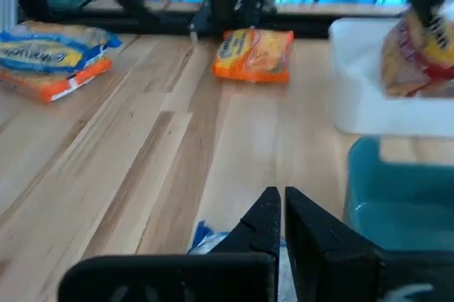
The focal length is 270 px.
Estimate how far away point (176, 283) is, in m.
0.04
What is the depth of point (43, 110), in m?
0.37
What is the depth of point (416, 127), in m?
0.31
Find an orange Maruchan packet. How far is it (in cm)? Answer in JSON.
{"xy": [254, 51], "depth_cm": 39.3}
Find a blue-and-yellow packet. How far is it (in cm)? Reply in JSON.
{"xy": [44, 47], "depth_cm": 36.1}
